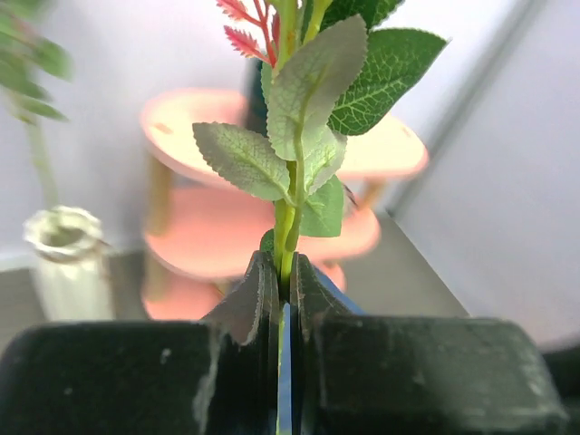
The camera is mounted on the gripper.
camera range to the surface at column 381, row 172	18.0 inches
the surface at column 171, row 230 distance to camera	19.7 inches
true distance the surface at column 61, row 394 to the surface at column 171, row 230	19.4 inches
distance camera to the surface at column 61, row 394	1.2 inches
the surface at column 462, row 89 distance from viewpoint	31.3 inches
